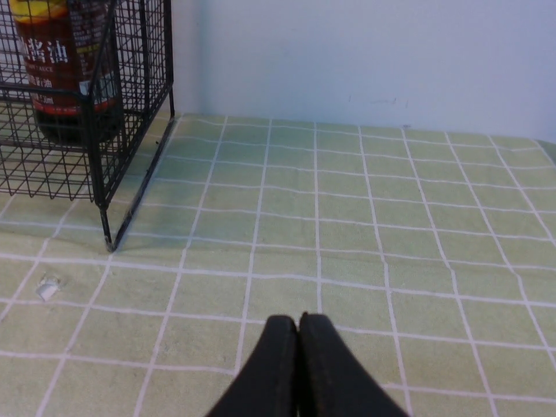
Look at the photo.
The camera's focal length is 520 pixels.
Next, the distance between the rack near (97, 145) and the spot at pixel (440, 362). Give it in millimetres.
It comes to 257 millimetres.
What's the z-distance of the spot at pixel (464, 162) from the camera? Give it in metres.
0.541 metres, roughly.
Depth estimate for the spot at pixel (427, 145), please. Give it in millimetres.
569 millimetres or so.
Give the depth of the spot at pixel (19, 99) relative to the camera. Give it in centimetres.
Approximately 55.7 centimetres.
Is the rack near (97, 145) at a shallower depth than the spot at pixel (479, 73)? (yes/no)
yes
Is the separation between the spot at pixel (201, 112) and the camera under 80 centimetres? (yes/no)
yes
